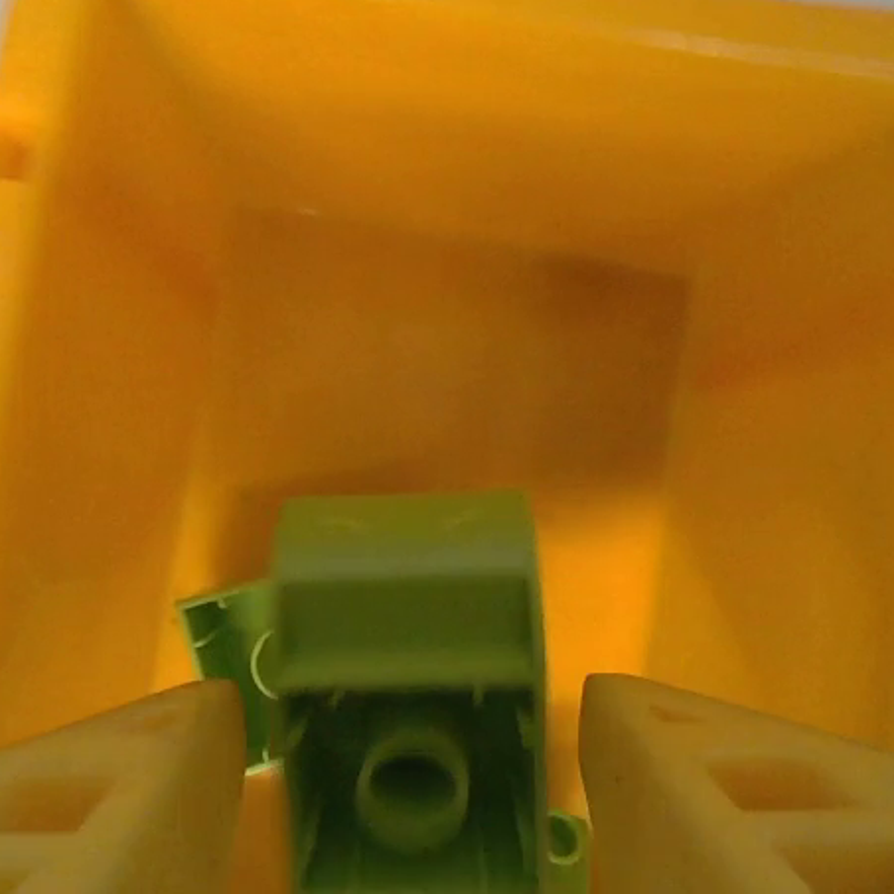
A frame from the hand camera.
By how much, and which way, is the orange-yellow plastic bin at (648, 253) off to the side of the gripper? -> Right 4.8 cm
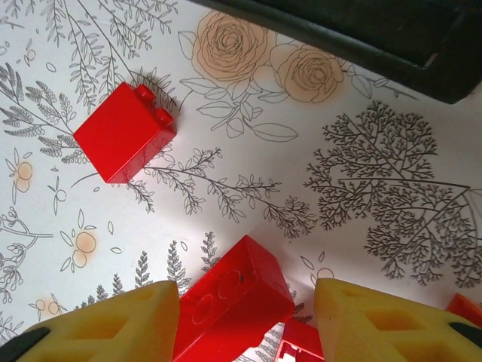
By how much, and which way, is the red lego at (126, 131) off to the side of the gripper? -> Left 5.5 cm
